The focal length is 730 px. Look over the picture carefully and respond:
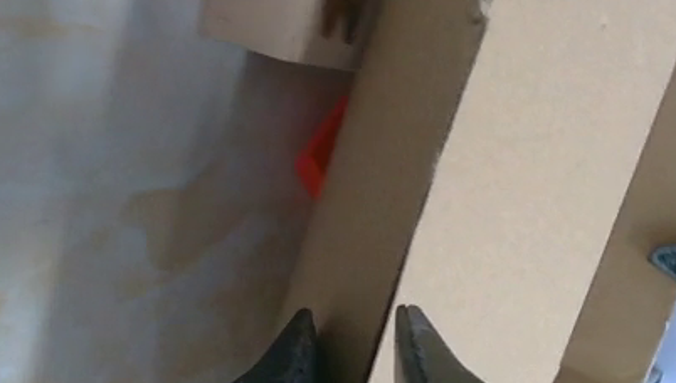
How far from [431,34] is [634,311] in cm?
42.1

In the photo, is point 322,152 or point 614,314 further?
point 614,314

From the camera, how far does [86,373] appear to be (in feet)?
0.607

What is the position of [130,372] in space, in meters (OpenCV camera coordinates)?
(-0.056, 0.049, 0.196)

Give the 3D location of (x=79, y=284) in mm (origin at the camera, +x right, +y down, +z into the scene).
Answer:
(-62, 22, 174)

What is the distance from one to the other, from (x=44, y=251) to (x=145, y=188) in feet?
0.093

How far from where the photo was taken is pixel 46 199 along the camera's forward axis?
16.0 centimetres

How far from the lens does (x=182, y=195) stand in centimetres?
19.0

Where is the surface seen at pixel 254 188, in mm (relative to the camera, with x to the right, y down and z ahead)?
(-24, 0, 210)

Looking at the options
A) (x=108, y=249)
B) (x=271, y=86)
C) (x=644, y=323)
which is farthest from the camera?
(x=644, y=323)

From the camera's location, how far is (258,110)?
7.92 inches

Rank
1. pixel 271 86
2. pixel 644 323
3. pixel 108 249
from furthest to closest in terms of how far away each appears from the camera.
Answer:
pixel 644 323, pixel 271 86, pixel 108 249

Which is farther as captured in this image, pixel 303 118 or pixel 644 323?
pixel 644 323

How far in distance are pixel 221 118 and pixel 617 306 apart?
0.406m

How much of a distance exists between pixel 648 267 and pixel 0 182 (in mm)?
452

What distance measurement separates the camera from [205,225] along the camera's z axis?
201 mm

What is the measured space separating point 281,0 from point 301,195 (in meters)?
0.079

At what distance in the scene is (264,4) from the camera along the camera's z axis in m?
0.164

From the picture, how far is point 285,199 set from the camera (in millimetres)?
223

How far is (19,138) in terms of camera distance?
151 mm

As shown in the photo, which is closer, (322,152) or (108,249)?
(108,249)

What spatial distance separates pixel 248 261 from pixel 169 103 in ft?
0.199

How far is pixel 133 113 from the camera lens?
0.560 ft
